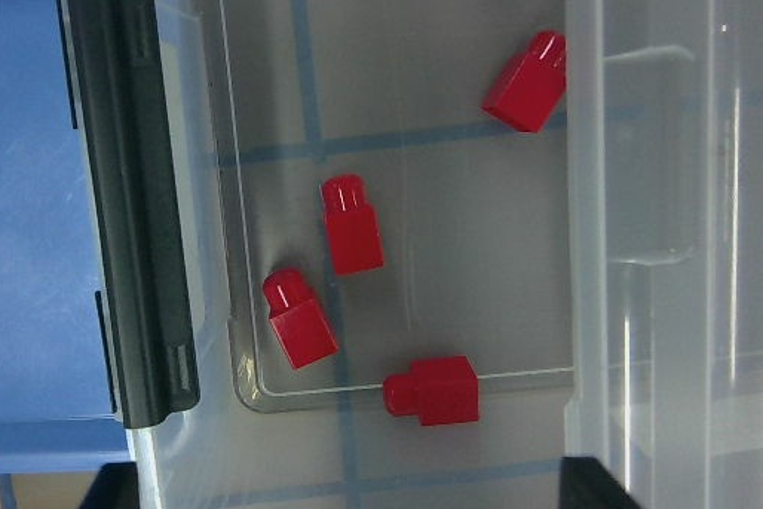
**depth of the red block at pixel 527,91**
~396 mm

**Looking at the picture, what's the actual width of the red block at pixel 527,91?**
~36 mm

**Please estimate the real-world length of the red block at pixel 527,91, taking its longest visible dimension.**
~59 mm

